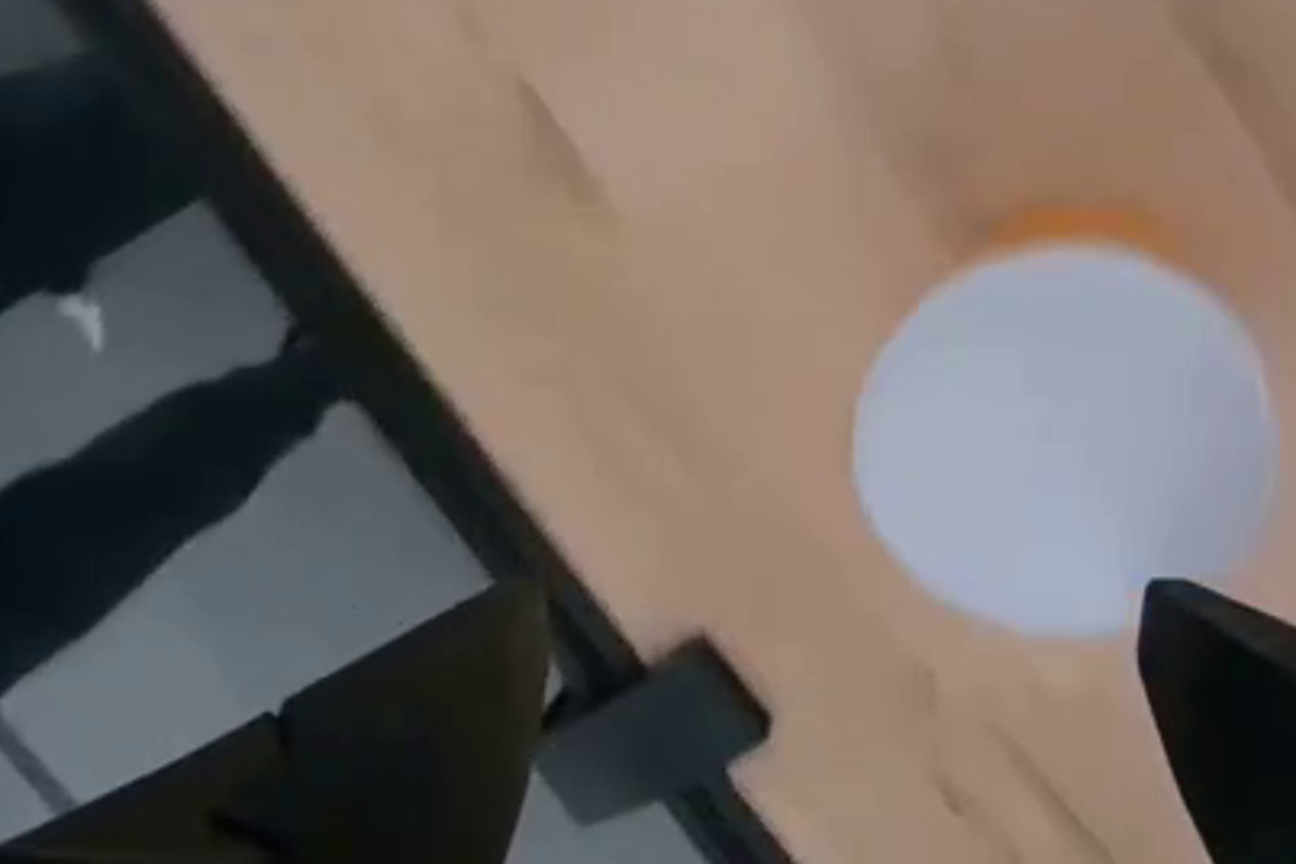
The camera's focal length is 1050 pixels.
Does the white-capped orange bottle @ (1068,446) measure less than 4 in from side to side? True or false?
True
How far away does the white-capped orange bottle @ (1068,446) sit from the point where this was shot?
4.4 in
